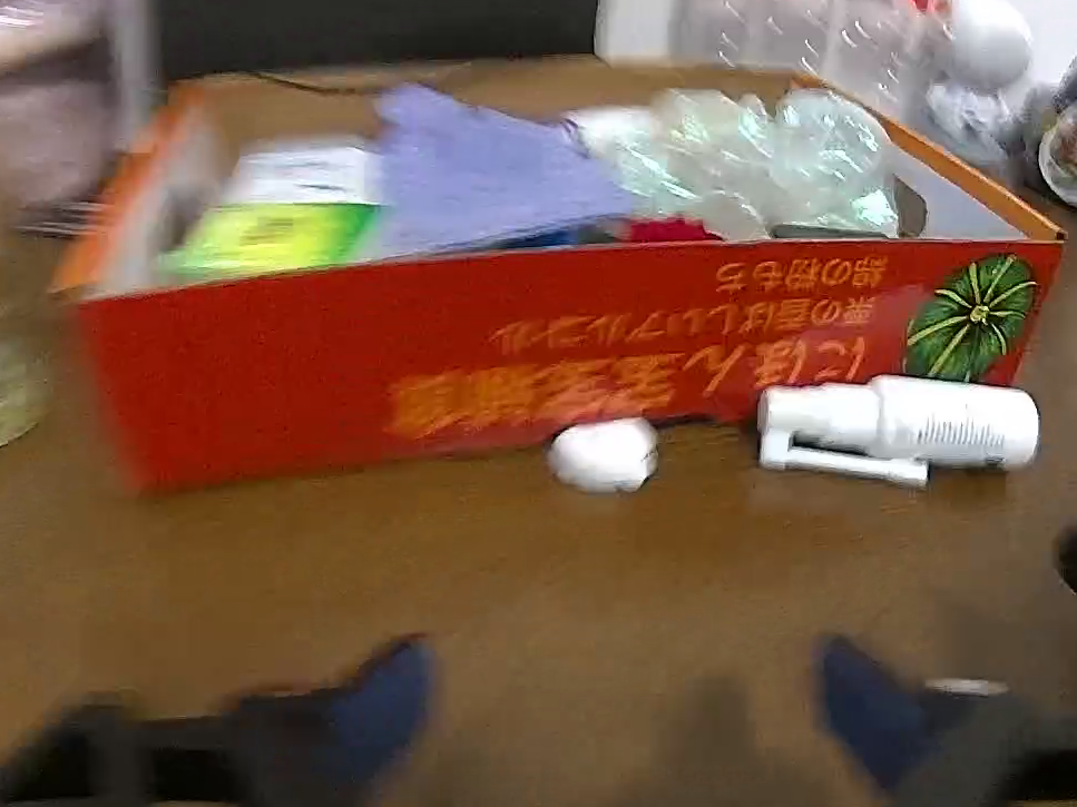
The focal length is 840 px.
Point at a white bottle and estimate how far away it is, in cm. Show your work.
Pixel: (888, 426)
Edge pixels: (892, 481), (903, 376)
Apparent span = √((903 − 892)² + (481 − 376)²) = 106 px
Real span ≈ 3.4 cm
Depth = focal length × real span / apparent span = 840 × 3.4 / 106 = 26.9 cm
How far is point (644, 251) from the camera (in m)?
0.22
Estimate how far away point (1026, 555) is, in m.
0.24
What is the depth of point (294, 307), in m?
0.20
